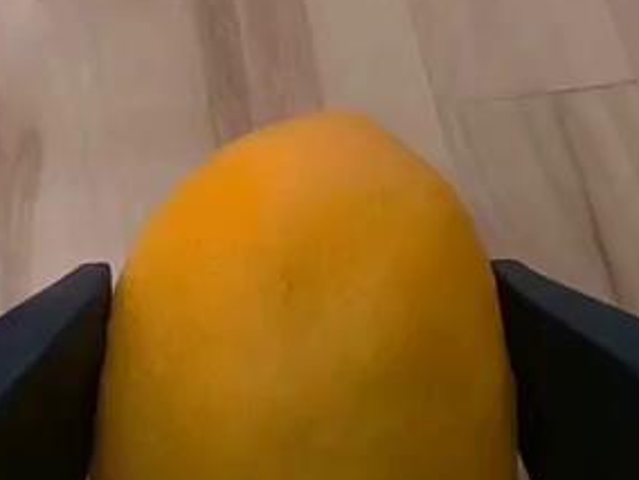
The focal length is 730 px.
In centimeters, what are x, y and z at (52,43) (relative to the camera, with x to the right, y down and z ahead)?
(-5.4, -3.9, 13.9)

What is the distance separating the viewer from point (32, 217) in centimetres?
12.9

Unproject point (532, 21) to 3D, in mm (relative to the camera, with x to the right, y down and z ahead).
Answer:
(46, -48, 164)

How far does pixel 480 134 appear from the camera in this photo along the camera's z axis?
0.15 metres

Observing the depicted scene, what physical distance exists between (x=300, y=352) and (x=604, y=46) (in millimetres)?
121

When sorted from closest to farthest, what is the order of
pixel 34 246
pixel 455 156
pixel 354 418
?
pixel 354 418, pixel 34 246, pixel 455 156

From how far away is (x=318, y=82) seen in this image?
0.15m

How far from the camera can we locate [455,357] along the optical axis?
3.34 inches

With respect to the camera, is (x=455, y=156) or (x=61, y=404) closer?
(x=61, y=404)

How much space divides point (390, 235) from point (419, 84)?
0.249 ft

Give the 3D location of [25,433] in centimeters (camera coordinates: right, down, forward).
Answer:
(-2.9, 1.9, 7.1)

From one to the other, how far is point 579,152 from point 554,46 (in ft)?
0.08

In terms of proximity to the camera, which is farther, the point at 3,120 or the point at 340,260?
the point at 3,120

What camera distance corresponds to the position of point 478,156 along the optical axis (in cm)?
15.1

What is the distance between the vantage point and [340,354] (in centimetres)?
7.9

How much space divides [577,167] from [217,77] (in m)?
0.08

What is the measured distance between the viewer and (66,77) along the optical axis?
5.42 inches

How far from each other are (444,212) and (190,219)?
31mm

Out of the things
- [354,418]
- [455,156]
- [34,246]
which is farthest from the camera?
[455,156]

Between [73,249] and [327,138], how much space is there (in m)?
0.06

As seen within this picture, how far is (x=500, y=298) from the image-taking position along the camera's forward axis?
0.10m

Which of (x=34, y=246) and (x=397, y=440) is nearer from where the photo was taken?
(x=397, y=440)

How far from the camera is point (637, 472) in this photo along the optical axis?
78 millimetres
